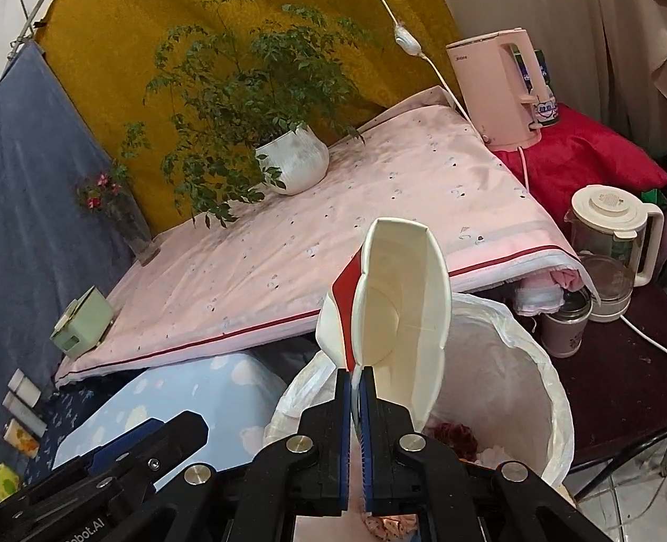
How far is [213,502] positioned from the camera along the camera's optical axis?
0.058 metres

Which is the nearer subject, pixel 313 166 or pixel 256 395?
pixel 256 395

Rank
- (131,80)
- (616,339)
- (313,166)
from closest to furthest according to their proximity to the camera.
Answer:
(616,339)
(313,166)
(131,80)

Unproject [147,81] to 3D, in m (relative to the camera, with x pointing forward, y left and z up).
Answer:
(0.781, 0.592, 0.607)

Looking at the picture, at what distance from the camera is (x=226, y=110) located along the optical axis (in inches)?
23.27

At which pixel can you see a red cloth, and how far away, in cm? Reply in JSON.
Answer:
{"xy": [581, 160], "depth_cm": 46.9}

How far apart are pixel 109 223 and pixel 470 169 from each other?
132.2cm

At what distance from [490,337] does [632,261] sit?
1.370 ft

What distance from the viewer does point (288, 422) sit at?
0.273 metres

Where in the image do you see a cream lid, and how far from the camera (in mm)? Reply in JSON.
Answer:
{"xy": [609, 208], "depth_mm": 357}

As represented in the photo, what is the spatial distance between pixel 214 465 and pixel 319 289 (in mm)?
230

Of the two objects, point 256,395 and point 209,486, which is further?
point 256,395

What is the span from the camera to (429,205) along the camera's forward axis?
0.417 meters

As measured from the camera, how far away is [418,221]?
15.64 inches

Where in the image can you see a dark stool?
(633, 382)

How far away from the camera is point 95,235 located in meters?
1.072

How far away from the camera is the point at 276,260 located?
0.497m

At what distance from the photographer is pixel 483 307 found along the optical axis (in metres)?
0.252

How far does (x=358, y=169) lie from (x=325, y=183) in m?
0.081

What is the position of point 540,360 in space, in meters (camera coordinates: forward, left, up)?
(0.194, -0.147, -0.062)
